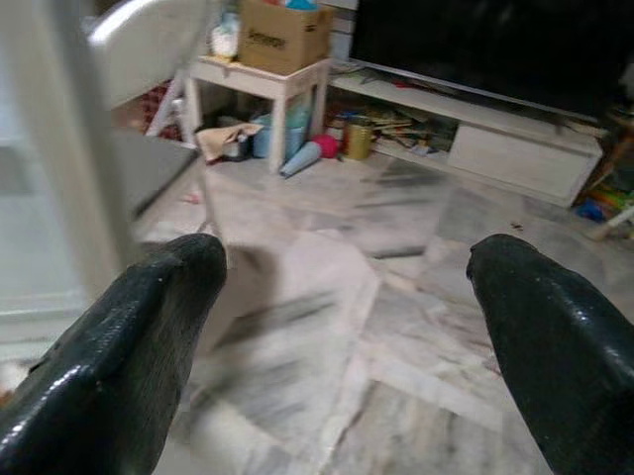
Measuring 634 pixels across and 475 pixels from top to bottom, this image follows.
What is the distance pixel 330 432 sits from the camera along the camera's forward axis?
87.2 cm

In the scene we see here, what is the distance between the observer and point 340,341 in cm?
105.9

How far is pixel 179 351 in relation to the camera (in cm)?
8.0

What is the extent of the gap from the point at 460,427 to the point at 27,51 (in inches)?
39.86

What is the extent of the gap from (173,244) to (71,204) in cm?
46.9

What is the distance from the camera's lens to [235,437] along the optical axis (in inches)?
33.13

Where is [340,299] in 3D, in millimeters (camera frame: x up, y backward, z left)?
(-197, -1185, -73)

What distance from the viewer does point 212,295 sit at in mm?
98

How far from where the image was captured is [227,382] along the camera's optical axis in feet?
3.060

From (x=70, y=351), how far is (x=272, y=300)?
1.110m

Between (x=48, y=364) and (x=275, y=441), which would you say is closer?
(x=48, y=364)

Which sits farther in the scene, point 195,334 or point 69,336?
point 195,334

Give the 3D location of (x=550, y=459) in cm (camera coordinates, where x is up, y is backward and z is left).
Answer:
(-4.2, -7.4, -4.3)

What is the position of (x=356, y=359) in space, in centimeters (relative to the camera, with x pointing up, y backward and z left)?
(-32.4, -102.3, -10.4)

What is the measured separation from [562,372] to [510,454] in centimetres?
101.2

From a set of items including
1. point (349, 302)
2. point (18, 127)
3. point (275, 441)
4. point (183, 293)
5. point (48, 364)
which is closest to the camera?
point (48, 364)

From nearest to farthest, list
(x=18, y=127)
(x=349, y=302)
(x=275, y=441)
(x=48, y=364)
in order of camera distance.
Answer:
(x=48, y=364), (x=18, y=127), (x=275, y=441), (x=349, y=302)

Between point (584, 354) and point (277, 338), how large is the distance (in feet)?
3.359

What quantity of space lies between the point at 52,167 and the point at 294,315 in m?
0.776

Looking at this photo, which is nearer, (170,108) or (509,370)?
(509,370)

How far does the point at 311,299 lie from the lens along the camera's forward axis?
1.171 meters

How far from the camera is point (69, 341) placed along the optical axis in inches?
2.35

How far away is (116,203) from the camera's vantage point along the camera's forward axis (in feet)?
1.828
